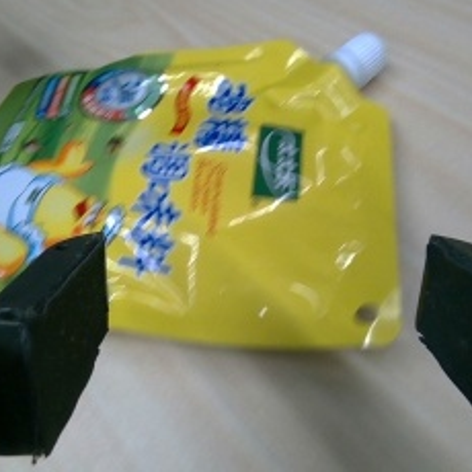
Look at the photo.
(1) Before the grasp: does the white cap seen at x=360, y=56 fit within a 0.01 meters grip aperture? Answer yes or no.
Solution: No
(2) Estimate how far from the lens the white cap seen at x=360, y=56 is. Tell me briefly.
Solution: Looks like 0.206 meters.
